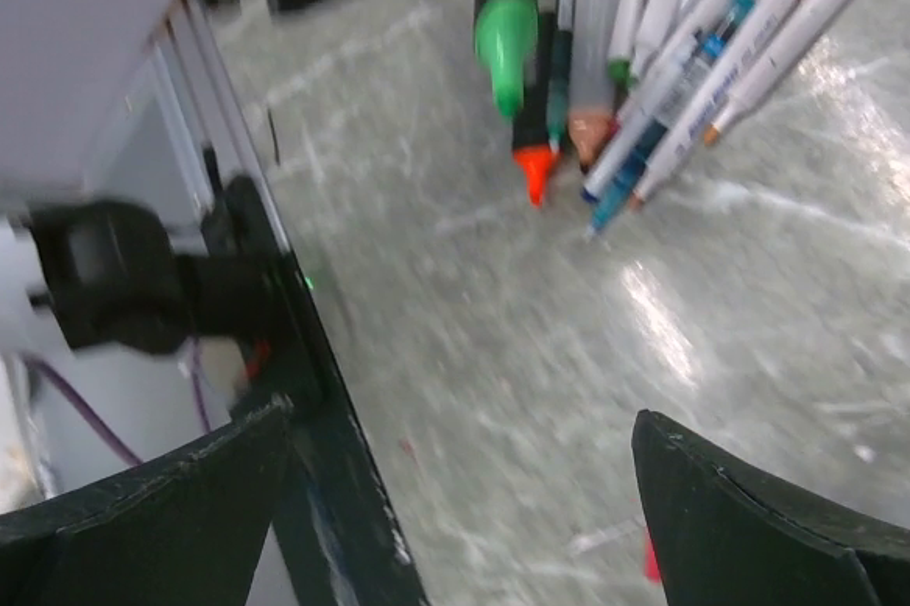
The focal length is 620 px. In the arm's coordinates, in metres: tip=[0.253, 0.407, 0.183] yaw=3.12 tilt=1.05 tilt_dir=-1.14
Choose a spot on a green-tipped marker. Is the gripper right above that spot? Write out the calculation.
Green-tipped marker: at (507, 31)
Spot straight below the gripper: (687, 395)
Error right in the picture ≈ 0.007 m (measured in the arm's xy plane; from this camera angle, the point appears left of the landing spot)
Error up in the picture ≈ 0.100 m
Picture right, in the arm's axes = (cos(yaw), sin(yaw)) = (cos(3.12), sin(3.12)) = (-1.000, 0.022)
Picture up, in the arm's axes = (-sin(yaw), cos(yaw)) = (-0.022, -1.000)
Move = error right × picture right + error up × picture up = 0.007 × (-1.000, 0.022) + 0.100 × (-0.022, -1.000) = (-0.009, -0.100) m
Target = tip + move = (0.253, 0.407) + (-0.009, -0.100) = (0.244, 0.307) m
Distance to move = √((-0.009)² + (-0.100)²) = 0.100 m
Lined up (within 0.02 m)? 0.100 ≥ 0.02, so no
